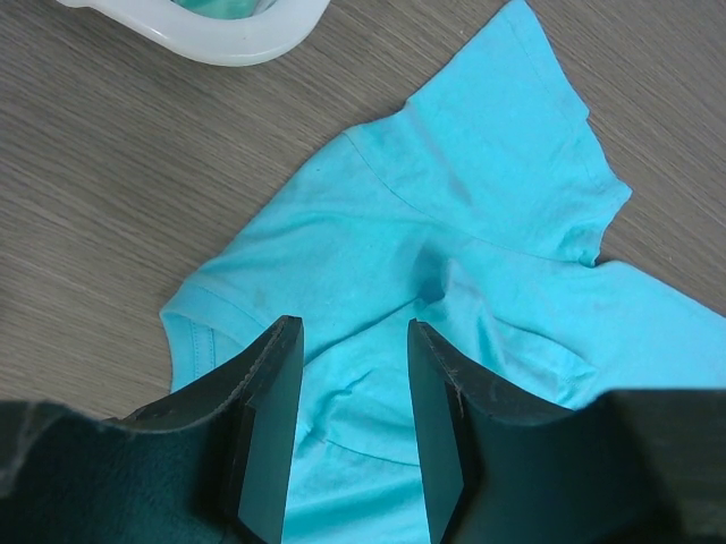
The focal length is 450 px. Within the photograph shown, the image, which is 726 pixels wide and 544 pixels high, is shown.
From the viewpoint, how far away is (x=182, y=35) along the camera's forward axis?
13.8 cm

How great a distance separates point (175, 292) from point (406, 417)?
156 mm

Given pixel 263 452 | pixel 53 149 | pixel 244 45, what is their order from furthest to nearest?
pixel 53 149
pixel 244 45
pixel 263 452

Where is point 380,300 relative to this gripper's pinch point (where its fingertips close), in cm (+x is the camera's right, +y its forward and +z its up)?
(1.3, 12.5, 0.2)

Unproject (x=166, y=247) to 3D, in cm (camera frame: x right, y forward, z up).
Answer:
(-10.4, 23.3, 1.4)

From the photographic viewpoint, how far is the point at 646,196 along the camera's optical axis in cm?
34.6

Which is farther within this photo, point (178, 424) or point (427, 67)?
point (427, 67)

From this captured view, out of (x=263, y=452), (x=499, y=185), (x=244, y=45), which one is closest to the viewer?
(x=263, y=452)

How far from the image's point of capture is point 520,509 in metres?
0.055

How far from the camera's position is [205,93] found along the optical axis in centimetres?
23.6

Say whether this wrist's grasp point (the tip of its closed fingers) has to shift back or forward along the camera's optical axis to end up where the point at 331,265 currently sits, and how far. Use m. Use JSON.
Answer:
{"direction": "forward", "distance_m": 0.112}

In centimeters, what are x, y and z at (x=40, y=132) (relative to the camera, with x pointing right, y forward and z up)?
(-15.6, 21.2, 6.9)

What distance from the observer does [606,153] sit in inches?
13.03

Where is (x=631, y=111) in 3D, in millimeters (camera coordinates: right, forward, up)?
(205, 338, 125)

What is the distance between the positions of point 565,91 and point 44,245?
1.104 feet

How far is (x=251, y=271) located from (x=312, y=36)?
139 millimetres

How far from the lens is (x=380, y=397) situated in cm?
27.3

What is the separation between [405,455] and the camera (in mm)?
271

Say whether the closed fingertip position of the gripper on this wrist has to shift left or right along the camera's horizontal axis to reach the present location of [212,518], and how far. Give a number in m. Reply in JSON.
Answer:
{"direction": "left", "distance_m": 0.019}

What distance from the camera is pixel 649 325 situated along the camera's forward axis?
1.158ft

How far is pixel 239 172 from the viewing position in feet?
0.801

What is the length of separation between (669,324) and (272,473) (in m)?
0.377

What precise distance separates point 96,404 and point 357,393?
0.457ft

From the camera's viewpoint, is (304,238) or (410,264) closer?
(304,238)

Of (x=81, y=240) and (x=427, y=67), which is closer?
(x=81, y=240)

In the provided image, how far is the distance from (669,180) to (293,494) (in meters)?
0.364

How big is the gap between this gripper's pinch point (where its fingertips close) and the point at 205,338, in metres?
0.123
